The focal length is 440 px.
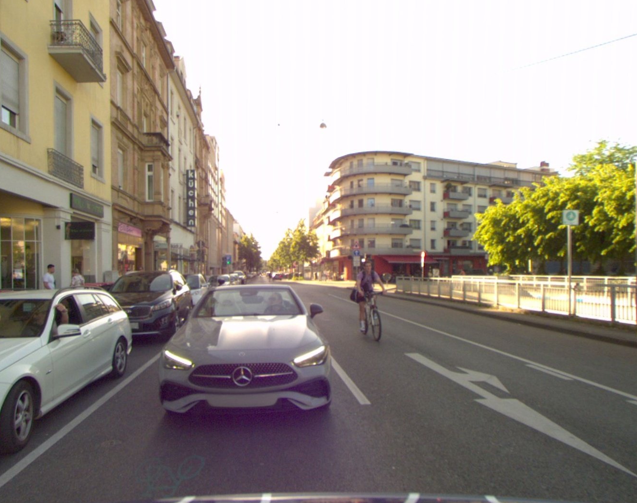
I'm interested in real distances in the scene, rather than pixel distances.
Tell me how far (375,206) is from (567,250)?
31.1m

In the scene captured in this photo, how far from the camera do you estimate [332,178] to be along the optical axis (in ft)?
227

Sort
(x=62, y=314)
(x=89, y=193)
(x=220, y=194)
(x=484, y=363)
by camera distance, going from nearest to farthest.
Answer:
(x=62, y=314)
(x=484, y=363)
(x=89, y=193)
(x=220, y=194)

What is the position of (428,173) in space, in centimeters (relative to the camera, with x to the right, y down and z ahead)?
(1551, -1124, 6734)

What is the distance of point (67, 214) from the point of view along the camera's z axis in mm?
13806

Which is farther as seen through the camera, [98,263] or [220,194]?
[220,194]

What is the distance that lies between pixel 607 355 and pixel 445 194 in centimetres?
6156

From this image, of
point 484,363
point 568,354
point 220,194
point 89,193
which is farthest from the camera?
point 220,194

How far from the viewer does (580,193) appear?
93.8 feet

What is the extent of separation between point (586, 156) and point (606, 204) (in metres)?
25.3

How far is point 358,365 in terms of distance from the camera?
775 centimetres

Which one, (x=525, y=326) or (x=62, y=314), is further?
(x=525, y=326)

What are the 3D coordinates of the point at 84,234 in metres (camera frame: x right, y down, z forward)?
(-7.94, -0.57, 13.81)

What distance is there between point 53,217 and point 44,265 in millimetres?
1587

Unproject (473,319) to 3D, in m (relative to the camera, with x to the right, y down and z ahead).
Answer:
(5.12, 2.36, 15.52)

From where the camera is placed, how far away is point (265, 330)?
524cm

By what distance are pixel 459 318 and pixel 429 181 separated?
54.4m

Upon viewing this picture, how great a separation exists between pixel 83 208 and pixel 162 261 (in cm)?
1430

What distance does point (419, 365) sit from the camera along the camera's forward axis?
25.2 feet

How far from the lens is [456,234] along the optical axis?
68217mm

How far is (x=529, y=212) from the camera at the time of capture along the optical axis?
32.8 meters

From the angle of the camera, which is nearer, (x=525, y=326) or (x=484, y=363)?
(x=484, y=363)

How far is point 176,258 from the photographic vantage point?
3109 centimetres
